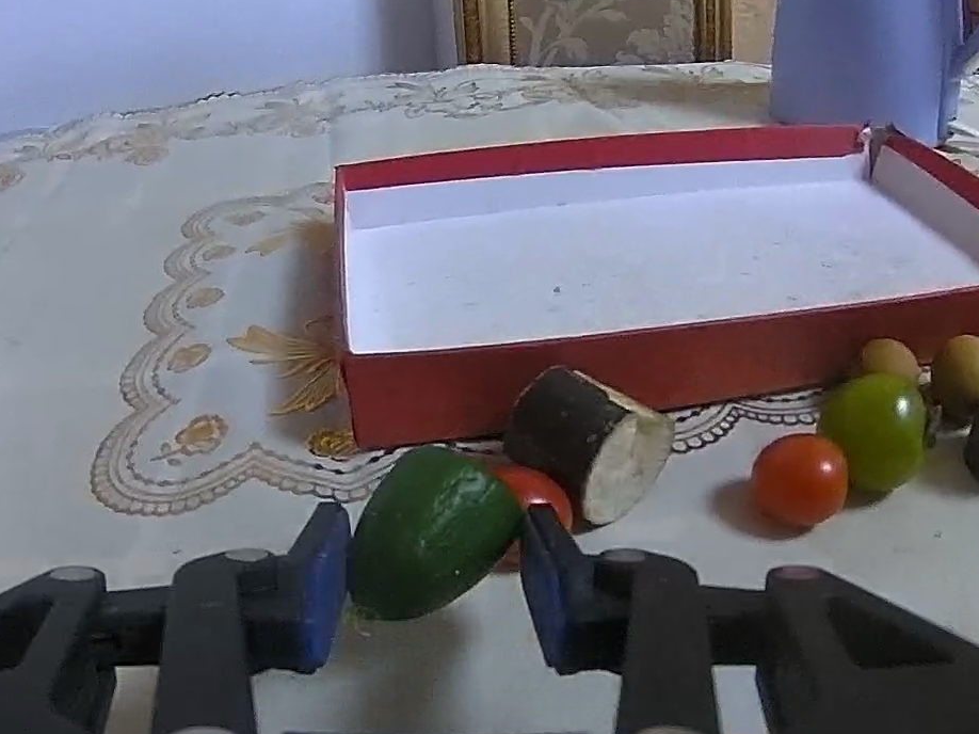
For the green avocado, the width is 0.03 metres.
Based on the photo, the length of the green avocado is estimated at 0.04 metres.
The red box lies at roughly 0.34 metres from the camera.
